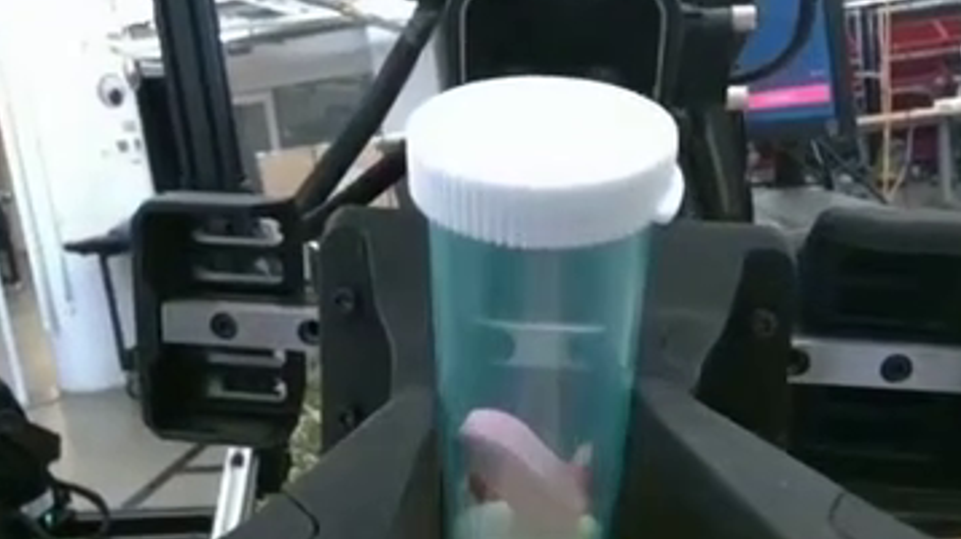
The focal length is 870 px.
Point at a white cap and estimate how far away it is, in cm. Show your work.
Position in the image: (543, 154)
Endpoints: (406, 162), (675, 162)
Span in the image = 675 - 406 = 269 px
True span: about 2.5 cm
Distance from the camera = focal length * true span / span in the image = 870 * 2.5 / 269 = 8.1 cm
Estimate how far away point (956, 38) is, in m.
5.013
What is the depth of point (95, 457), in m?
3.534
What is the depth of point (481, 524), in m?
0.104
